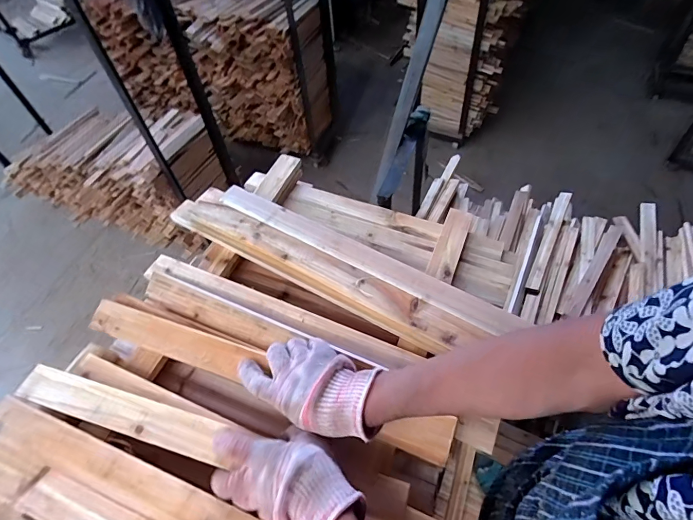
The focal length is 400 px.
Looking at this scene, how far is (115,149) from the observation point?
7.253 ft

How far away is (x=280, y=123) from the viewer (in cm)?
260.6

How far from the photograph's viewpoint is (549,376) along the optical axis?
1.072ft

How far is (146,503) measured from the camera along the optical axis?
43.3 centimetres

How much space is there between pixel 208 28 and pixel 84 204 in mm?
1213

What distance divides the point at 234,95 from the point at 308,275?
7.667ft

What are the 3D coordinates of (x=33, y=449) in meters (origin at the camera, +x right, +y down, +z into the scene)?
(-0.347, 0.211, 0.471)

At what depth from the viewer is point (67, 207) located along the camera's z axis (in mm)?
2452

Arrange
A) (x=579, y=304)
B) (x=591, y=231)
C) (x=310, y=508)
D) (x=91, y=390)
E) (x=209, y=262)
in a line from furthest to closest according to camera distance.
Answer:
(x=591, y=231) → (x=579, y=304) → (x=209, y=262) → (x=91, y=390) → (x=310, y=508)

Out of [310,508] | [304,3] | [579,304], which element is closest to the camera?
[310,508]

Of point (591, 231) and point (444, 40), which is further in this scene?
point (444, 40)

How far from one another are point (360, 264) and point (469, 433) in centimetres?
26.4

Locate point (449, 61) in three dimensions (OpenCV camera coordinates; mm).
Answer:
(661, -1267, 2541)

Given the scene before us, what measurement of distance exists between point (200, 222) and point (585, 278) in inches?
44.31

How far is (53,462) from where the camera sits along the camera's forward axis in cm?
46.3

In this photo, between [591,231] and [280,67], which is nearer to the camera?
[591,231]

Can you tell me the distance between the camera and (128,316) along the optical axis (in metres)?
0.555

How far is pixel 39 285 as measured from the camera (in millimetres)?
2398

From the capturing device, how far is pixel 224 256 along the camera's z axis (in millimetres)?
643

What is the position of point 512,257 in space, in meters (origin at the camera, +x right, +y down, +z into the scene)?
(0.277, -0.004, 0.653)

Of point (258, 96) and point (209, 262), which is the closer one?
point (209, 262)

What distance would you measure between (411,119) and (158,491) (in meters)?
0.964

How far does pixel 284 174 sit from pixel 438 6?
467 millimetres
